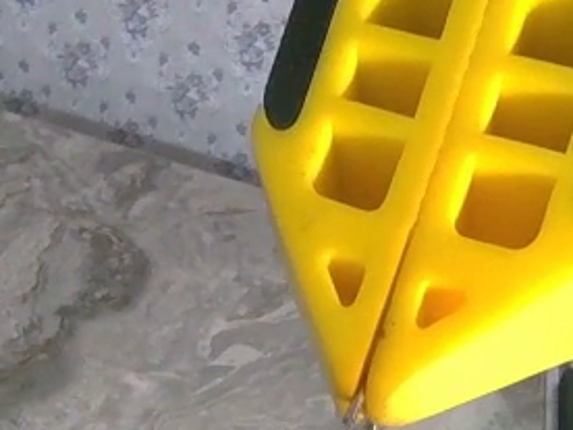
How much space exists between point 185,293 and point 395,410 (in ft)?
1.572

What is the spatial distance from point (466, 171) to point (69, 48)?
30.48 inches

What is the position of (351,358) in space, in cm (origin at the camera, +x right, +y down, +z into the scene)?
(0.8, 1.7, 9.8)

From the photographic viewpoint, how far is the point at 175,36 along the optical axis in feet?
2.573

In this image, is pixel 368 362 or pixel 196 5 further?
pixel 196 5

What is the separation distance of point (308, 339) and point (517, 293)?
461 mm

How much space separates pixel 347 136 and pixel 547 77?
0.026 metres

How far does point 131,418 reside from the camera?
0.457m

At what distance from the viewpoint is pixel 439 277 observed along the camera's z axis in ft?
0.320

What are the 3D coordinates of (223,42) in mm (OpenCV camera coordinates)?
(-58, -159, 774)

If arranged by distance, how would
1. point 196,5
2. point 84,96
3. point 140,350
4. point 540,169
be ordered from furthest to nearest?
point 84,96 → point 196,5 → point 140,350 → point 540,169

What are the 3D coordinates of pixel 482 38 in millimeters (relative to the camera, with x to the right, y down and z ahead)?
(25, -22, 103)

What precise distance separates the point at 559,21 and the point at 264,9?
2.187 feet

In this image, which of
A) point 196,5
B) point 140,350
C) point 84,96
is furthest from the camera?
point 84,96

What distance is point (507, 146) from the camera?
0.099 metres

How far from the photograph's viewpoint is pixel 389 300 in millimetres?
100

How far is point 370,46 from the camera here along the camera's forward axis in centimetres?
10.7

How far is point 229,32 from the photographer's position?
0.768 meters

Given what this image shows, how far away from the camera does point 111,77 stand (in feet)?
2.696

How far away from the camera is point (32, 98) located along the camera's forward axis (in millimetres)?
858

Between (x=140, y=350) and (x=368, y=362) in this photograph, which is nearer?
(x=368, y=362)

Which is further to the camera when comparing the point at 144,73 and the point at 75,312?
the point at 144,73
